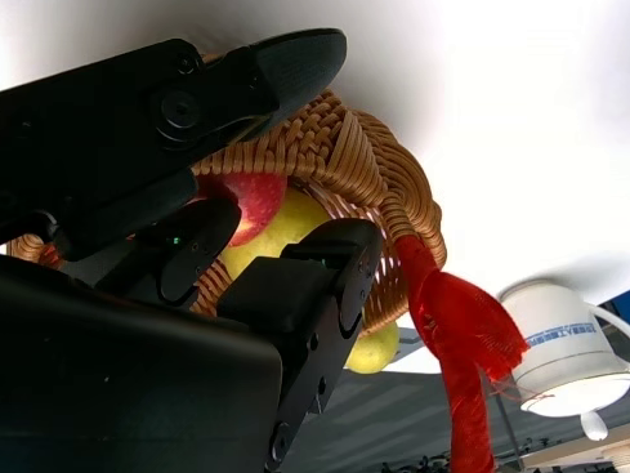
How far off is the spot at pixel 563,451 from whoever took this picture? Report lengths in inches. 45.3 inches
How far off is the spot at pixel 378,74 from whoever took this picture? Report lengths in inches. 9.2 inches
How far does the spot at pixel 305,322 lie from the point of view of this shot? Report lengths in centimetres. 10.8 centimetres
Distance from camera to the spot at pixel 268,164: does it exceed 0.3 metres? no
